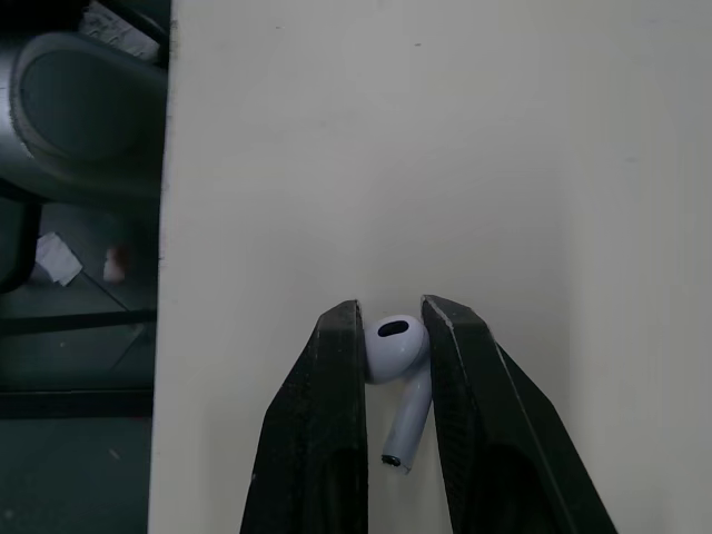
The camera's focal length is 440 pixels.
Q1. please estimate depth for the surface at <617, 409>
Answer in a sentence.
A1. The surface at <617, 409> appears at a camera distance of 4.1 inches.

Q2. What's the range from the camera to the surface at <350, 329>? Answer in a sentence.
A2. From where the picture was taken, the surface at <350, 329> is about 3.1 inches away.

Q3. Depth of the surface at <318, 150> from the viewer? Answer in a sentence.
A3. The range from the camera to the surface at <318, 150> is 4.2 inches.

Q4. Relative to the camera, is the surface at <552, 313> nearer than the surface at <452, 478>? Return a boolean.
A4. false

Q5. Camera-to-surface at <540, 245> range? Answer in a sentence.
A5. The camera sees the surface at <540, 245> at a depth of 4.1 inches.

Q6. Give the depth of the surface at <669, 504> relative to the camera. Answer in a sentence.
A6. The z-distance from the camera to the surface at <669, 504> is 4.0 inches.

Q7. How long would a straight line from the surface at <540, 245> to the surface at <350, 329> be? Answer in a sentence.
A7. The real-world distance between the surface at <540, 245> and the surface at <350, 329> is approximately 2.2 inches.

